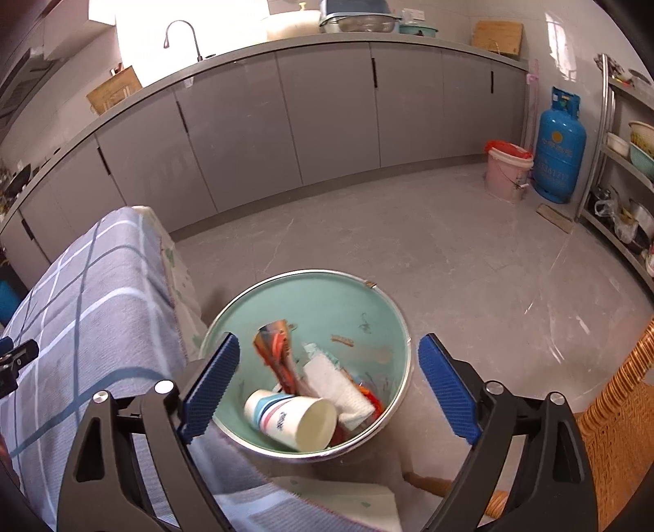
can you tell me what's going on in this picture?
a gripper is held above an open bin with some rubbish in it, on a shiny tiled kitchen floor with grey cabinets, a blue gas cylinder and a table covered in checked cloth around it.
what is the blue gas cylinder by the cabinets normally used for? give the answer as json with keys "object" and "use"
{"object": "blue gas cylinder", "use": "storing gas, usually as fuel for cooking"}
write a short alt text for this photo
a robot gripper with blue pads reaches over a round green bin of trash in a kitchen.
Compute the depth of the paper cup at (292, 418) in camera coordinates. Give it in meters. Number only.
0.206
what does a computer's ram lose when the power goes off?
the data stored in it
